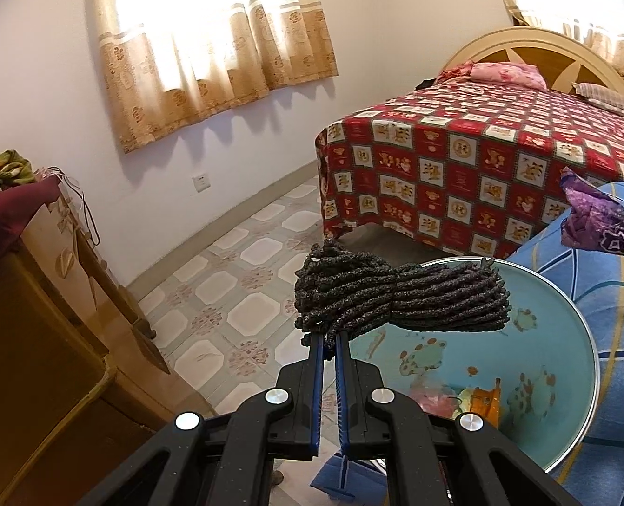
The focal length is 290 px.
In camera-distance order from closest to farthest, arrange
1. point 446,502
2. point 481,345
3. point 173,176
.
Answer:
point 446,502
point 481,345
point 173,176

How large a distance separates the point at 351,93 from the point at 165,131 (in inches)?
62.51

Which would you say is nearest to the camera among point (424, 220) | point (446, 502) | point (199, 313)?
point (446, 502)

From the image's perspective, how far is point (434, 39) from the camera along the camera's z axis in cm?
192.8

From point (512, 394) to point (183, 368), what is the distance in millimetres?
1054

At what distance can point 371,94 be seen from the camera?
2.304m

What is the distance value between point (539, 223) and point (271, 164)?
5.176ft

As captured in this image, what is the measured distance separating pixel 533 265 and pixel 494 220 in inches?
17.90

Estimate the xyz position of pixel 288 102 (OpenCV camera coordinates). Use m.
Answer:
(-0.167, -1.009, 1.729)

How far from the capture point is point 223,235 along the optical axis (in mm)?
1683

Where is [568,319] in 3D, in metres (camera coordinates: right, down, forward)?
(0.229, 0.056, 0.174)

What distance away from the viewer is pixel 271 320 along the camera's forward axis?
3.510 ft

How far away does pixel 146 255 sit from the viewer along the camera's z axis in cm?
136.6

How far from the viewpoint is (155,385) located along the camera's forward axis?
394 millimetres

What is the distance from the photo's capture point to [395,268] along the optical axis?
0.434 feet

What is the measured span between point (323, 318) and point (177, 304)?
1337 millimetres

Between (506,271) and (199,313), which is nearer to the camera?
(506,271)

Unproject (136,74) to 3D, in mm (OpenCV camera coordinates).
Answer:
(-817, -834, 946)

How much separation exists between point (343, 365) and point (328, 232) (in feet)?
3.844

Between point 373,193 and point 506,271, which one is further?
point 373,193

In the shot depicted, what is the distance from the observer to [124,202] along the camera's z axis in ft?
3.906

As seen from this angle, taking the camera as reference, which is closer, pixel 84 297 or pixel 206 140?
pixel 84 297

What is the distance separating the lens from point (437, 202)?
0.829 m
